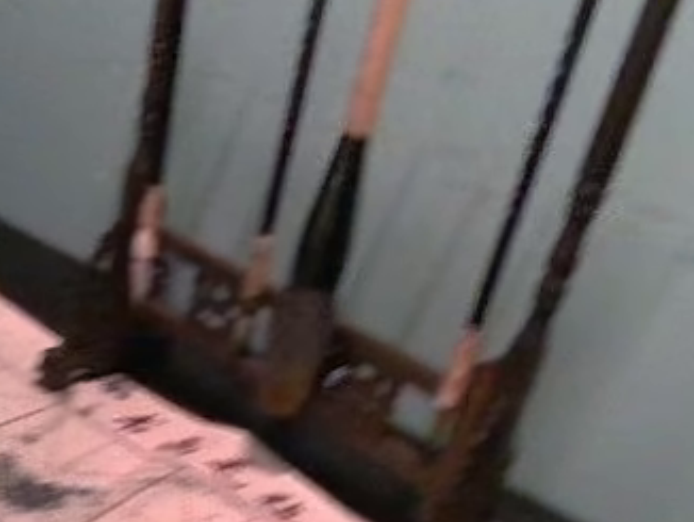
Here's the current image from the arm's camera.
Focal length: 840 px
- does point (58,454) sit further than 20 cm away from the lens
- Yes.
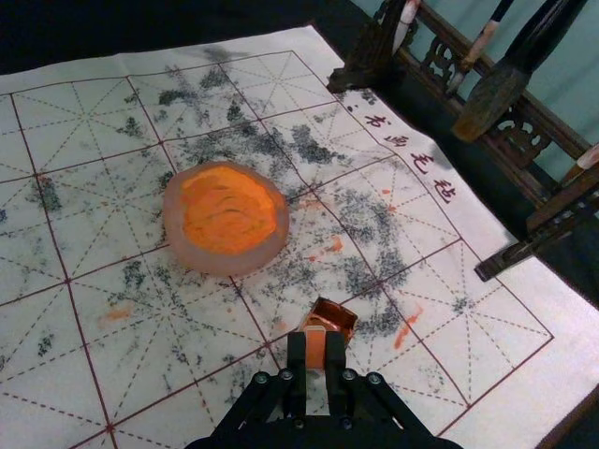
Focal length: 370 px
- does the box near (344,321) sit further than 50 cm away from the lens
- No.
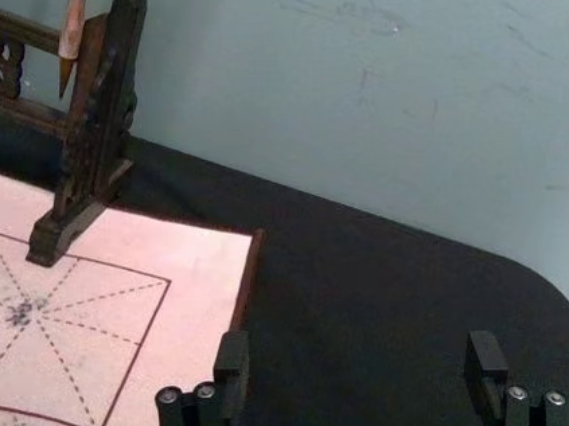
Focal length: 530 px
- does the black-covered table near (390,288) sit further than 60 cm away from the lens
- No.
